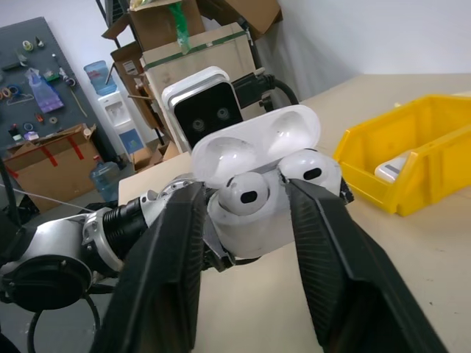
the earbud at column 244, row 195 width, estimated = 2 cm
